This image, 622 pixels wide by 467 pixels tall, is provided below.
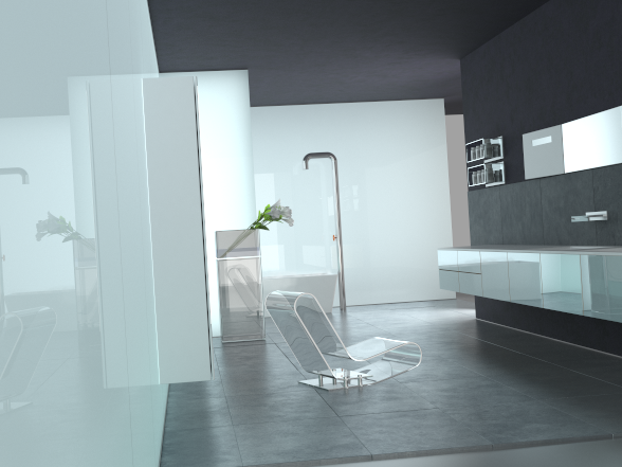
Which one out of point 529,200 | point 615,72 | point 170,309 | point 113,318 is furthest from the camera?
point 529,200

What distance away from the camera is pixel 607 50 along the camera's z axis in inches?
357

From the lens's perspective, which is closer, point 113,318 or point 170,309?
point 113,318

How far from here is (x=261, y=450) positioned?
19.9 feet

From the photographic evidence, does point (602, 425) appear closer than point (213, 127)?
Yes

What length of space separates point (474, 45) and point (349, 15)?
283cm

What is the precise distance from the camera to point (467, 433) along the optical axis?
622 centimetres

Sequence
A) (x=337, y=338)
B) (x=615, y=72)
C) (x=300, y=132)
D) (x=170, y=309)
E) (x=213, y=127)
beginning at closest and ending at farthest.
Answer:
(x=170, y=309), (x=337, y=338), (x=615, y=72), (x=213, y=127), (x=300, y=132)

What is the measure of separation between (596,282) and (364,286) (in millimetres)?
9659

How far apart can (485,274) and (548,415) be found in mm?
4272

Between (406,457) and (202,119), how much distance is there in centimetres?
837

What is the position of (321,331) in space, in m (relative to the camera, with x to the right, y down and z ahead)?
(0.09, 0.89, 8.48)

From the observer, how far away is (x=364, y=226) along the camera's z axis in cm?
1746

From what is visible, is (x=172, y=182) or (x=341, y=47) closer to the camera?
(x=172, y=182)

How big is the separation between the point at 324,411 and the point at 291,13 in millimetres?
4783

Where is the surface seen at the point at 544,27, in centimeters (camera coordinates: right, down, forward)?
(262, -232, 1058)

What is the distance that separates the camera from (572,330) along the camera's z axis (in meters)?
10.3

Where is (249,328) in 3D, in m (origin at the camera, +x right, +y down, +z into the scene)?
(-0.83, 1.27, 12.53)

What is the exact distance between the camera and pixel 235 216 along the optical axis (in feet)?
43.7

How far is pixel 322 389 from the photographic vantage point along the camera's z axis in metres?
8.29

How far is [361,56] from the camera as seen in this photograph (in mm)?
12995

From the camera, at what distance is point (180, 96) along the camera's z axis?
268 inches

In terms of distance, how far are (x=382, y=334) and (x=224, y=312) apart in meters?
2.11
